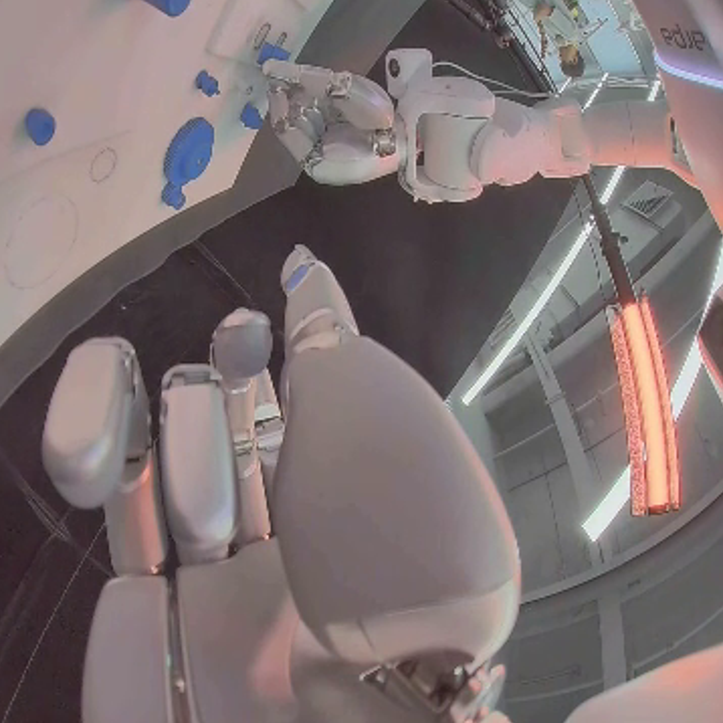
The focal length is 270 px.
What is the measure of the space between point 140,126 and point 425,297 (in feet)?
3.851

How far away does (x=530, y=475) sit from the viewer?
99.51 inches

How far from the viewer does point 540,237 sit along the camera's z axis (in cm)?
125.2

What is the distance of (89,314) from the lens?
0.192m

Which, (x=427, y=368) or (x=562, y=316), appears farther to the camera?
(x=562, y=316)

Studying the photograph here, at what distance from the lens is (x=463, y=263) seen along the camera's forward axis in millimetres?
1192

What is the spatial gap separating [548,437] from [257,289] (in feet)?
9.589

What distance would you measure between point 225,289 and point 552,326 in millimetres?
3298

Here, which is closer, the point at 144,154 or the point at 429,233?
the point at 144,154

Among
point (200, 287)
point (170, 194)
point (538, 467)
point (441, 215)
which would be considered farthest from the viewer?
point (538, 467)

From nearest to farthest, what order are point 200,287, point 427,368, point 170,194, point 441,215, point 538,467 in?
point 170,194 < point 200,287 < point 441,215 < point 427,368 < point 538,467

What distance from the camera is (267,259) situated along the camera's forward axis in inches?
37.75

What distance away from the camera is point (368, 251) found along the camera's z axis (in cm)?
107.1

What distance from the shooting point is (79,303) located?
6.56 inches

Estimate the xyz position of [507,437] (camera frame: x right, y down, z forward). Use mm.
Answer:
(1598, 634, 2713)

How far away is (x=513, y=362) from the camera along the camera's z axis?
2757 mm

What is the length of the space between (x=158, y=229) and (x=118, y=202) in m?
0.097

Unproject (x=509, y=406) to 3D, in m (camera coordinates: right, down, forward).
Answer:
(1.633, 0.382, 2.765)

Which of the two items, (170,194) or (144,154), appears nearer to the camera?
(144,154)

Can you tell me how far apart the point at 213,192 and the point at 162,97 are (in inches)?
7.95

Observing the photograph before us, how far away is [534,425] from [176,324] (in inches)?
122.09

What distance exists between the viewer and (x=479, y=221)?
1139 mm

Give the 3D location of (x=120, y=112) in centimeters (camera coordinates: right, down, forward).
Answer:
(-14.6, -13.2, 10.0)
